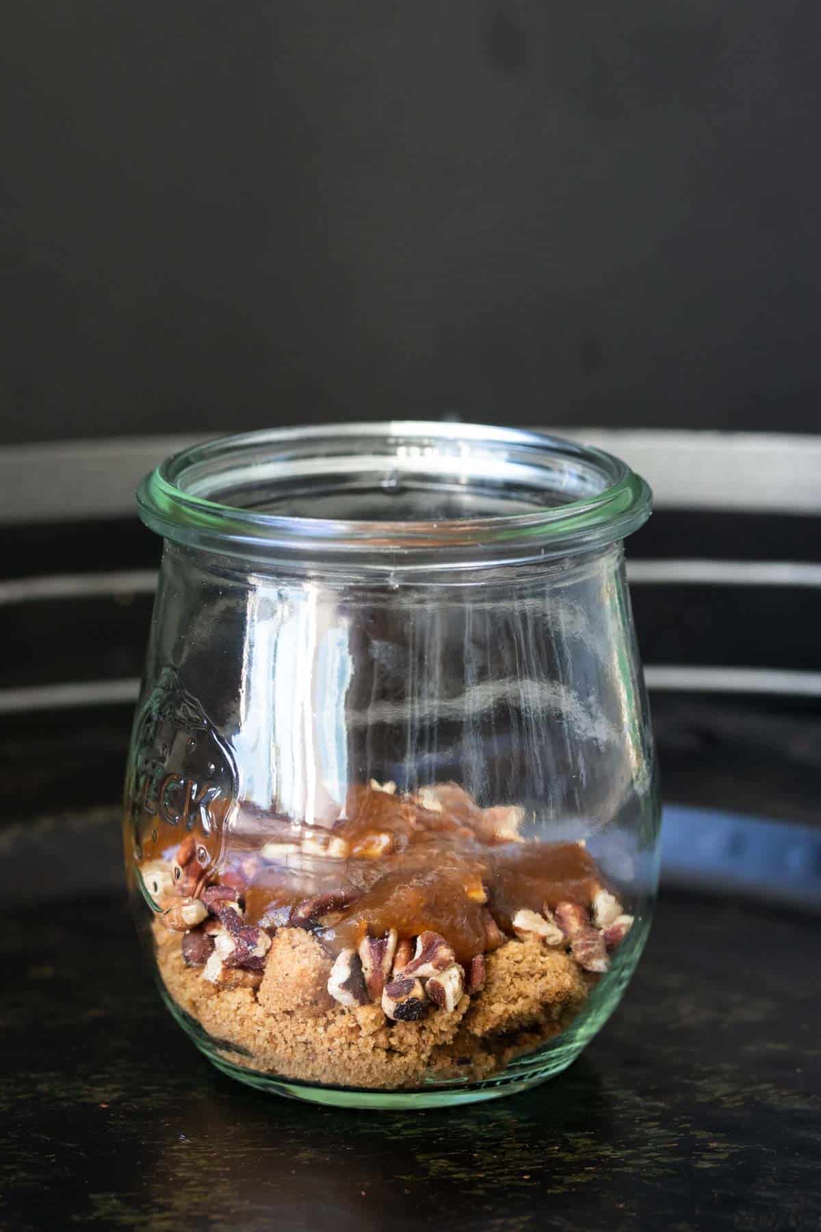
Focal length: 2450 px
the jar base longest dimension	0.05 metres
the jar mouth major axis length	0.07 metres
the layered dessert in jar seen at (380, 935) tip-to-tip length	0.06 metres
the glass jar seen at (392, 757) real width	0.07 metres
